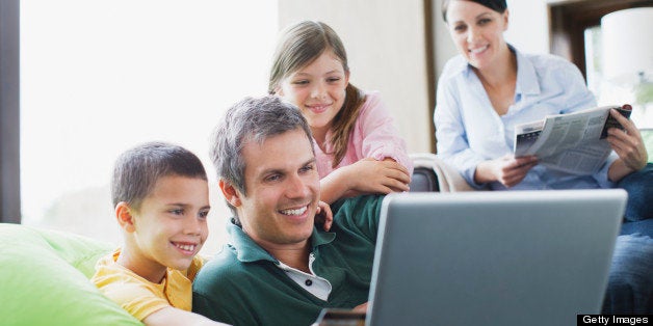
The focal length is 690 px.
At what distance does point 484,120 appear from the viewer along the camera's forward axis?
2.36m

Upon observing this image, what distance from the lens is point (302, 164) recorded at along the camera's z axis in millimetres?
1279

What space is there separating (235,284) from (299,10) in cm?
273

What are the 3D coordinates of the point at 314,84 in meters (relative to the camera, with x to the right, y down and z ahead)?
(-0.03, -0.20, 1.76)

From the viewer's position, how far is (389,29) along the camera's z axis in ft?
11.8

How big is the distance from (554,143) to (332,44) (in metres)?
0.72

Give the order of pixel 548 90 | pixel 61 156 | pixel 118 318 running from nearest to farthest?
pixel 118 318, pixel 548 90, pixel 61 156

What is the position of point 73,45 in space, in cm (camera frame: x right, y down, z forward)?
(-101, -47, 277)

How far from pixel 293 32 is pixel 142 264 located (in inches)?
29.9

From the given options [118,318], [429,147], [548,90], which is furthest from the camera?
[429,147]

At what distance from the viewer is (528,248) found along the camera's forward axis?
2.63ft

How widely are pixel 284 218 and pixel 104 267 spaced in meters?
0.38

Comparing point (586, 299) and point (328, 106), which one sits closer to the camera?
point (586, 299)

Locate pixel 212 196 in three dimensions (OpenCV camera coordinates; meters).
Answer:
(-0.53, 0.16, 3.25)

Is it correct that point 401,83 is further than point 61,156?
Yes

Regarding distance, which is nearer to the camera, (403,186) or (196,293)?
(196,293)

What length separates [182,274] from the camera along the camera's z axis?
1.37 metres

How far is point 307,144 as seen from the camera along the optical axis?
1.31 meters

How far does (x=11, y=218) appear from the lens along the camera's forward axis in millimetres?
2482

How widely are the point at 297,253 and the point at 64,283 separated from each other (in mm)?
433

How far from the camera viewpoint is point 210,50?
10.7 ft

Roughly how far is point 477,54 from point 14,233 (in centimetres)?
157

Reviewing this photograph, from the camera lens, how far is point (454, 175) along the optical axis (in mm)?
2213
